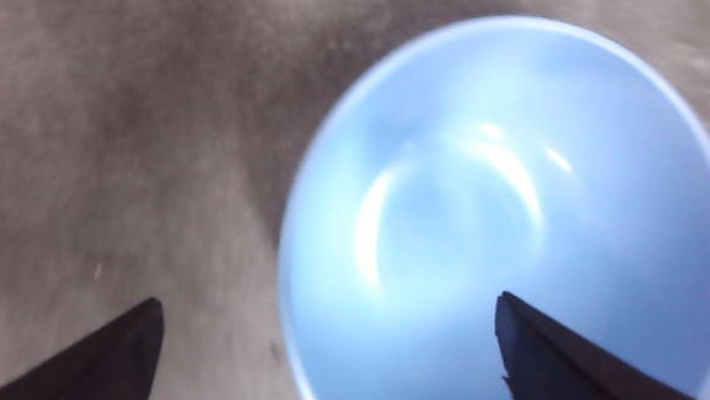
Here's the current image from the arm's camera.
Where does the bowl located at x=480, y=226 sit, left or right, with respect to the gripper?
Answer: Right.
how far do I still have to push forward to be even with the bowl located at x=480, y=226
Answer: 7.1 centimetres.
